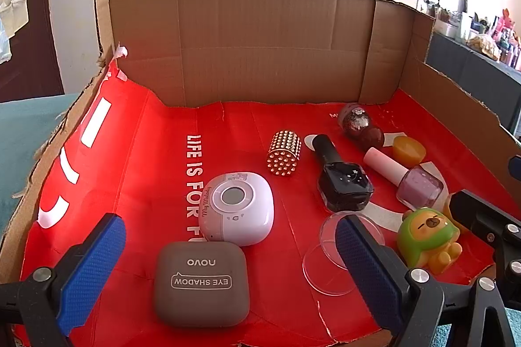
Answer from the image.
(1) The gold studded cylinder — how wide is it in reality in centimeters? Answer in a sentence.
Solution: The span of the gold studded cylinder from edge to edge is 2.4 centimeters.
(2) How distant is the cardboard tray at column 210, row 41 from the gold studded cylinder at column 284, row 153 in centimeters? Reply in plain English.
Solution: Straight-line distance, the gold studded cylinder at column 284, row 153 to the cardboard tray at column 210, row 41: 13.8 centimeters.
(3) what length is the gold studded cylinder
(in centimeters) Answer in a sentence.
Solution: At its longest, the gold studded cylinder measures roughly 3.8 centimeters.
(4) Out of the gold studded cylinder and the cardboard tray, which one is the farther away? Answer in a sentence.
Solution: When the gold studded cylinder and the cardboard tray are compared by camera distance, the farther is the cardboard tray.
